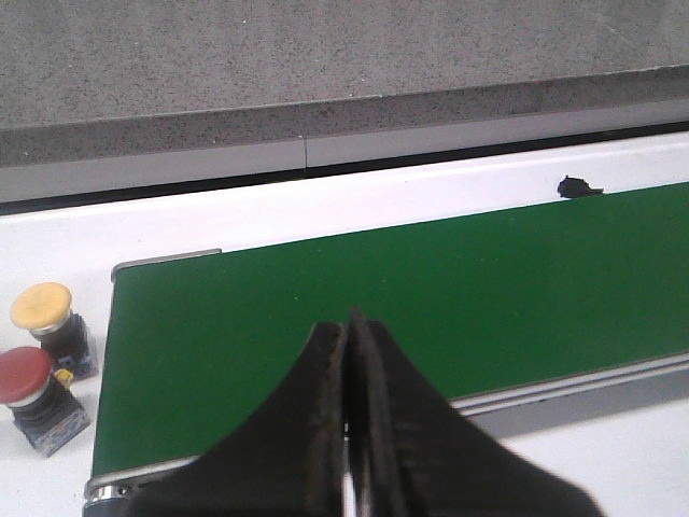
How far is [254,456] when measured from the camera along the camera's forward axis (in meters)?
0.063

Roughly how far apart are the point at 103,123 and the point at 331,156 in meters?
0.219

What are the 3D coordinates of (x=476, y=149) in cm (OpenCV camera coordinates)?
(14.7, -9.6, 59.2)

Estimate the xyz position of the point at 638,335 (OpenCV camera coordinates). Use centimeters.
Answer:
(19.1, 6.6, 34.6)

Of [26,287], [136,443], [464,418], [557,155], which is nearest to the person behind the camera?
[464,418]

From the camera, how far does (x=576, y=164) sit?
586 millimetres

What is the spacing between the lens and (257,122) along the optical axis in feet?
1.653

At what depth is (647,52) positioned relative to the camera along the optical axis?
571 mm

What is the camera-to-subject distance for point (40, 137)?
0.474 metres

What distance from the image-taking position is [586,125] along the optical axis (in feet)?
1.965

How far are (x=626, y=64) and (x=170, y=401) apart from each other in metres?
0.537

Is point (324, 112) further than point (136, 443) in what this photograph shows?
Yes

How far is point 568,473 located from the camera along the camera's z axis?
0.352m

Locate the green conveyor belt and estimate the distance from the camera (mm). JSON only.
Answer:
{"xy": [431, 292], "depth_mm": 371}

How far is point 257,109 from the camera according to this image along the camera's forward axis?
492 millimetres

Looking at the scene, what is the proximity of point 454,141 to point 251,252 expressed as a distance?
288 mm

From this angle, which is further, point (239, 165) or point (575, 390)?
point (239, 165)

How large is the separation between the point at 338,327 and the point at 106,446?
0.244 metres
